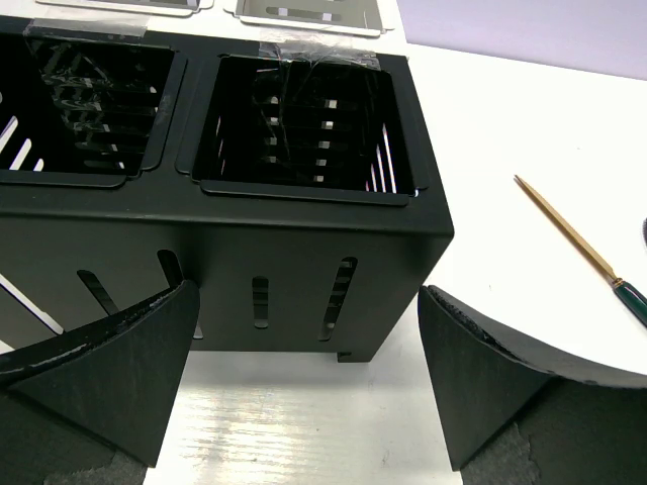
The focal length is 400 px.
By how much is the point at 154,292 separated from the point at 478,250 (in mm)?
228

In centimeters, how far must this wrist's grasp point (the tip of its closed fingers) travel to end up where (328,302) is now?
2.5

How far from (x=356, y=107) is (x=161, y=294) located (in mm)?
126

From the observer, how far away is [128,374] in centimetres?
9.8

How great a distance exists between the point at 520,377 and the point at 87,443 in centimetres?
8.8

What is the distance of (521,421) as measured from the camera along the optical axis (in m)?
0.073

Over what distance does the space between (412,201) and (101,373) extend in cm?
10.2

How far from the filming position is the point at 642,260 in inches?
12.00

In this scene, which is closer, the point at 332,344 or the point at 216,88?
the point at 216,88

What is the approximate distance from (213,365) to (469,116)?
0.326 metres

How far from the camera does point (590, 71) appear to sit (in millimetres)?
464

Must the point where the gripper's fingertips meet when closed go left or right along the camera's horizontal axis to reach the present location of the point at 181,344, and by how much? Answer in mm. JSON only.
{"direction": "left", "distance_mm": 42}

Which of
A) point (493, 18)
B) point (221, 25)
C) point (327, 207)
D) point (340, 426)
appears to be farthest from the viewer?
point (493, 18)

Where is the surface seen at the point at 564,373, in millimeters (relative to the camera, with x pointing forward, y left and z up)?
(70, -43, -23)

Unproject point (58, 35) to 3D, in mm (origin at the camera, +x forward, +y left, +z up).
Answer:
(165, 111, 88)

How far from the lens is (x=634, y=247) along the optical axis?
31.2cm

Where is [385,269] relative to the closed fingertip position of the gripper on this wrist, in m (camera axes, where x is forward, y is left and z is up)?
(-0.003, -0.029, 0.009)

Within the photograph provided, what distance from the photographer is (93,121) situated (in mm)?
196

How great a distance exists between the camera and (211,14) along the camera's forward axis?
7.40 inches

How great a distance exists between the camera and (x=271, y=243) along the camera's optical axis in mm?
132

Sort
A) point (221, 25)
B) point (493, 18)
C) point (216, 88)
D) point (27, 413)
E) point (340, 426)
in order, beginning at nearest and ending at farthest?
point (27, 413), point (216, 88), point (221, 25), point (340, 426), point (493, 18)

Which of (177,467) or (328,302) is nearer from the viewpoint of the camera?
(328,302)

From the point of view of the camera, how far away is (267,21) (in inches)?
7.45

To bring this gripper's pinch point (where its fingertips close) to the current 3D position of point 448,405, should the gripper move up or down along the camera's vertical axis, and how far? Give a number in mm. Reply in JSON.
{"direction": "down", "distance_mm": 30}

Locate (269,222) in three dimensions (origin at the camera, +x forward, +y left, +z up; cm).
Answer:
(12.3, 1.6, 0.7)

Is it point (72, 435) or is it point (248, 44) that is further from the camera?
point (248, 44)

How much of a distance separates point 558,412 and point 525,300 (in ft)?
0.770
